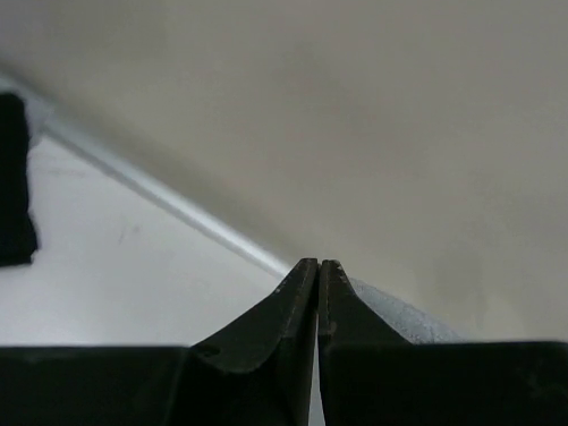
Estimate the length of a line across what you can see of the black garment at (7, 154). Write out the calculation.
Actual size: about 16.7 cm
Endpoints: (7, 92), (7, 265)
Size in pixels = 265 - 92 = 173 px
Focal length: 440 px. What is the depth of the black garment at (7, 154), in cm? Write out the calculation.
Depth = focal length * actual size / size in pixels = 440 * 16.7 / 173 = 42.5 cm
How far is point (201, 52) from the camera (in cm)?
39.6
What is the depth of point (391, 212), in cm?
53.1
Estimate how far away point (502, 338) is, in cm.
76.9
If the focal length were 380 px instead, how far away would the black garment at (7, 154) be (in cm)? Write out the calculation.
Depth = focal length * actual size / size in pixels = 380 * 16.7 / 173 = 36.7 cm
